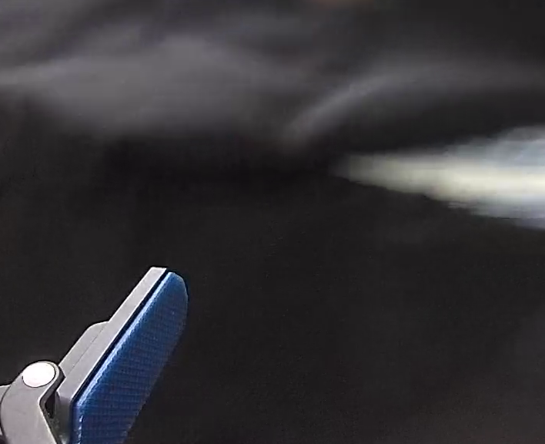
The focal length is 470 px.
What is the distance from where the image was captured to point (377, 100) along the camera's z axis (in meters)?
0.174

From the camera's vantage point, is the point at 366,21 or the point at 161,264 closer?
the point at 161,264

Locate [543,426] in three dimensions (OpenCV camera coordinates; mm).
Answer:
(88, 77, 136)

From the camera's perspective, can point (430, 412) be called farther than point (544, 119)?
No

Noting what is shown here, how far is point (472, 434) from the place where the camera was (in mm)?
137

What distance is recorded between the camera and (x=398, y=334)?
15.0 cm

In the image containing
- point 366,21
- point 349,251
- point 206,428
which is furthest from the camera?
point 366,21

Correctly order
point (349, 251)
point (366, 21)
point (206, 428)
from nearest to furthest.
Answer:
1. point (206, 428)
2. point (349, 251)
3. point (366, 21)

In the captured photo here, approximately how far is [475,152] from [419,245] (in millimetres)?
48

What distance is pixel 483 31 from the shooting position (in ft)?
0.622

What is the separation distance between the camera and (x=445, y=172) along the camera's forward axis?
0.561 ft

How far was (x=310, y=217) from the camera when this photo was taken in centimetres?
16.4

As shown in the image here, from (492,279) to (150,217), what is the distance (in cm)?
12.1

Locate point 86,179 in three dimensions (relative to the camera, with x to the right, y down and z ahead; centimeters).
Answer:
(-6.8, -1.3, 16.3)

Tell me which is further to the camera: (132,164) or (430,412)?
(132,164)

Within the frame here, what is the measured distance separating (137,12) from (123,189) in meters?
0.085

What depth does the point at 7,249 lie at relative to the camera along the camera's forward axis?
0.154m

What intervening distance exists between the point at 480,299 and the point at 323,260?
5.7cm

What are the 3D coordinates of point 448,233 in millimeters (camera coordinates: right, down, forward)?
(62, 5, 162)

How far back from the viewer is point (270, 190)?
6.58 inches

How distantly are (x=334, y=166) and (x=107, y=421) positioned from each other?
0.396 feet

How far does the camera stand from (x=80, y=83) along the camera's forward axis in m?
0.169

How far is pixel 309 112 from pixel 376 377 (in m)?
0.096
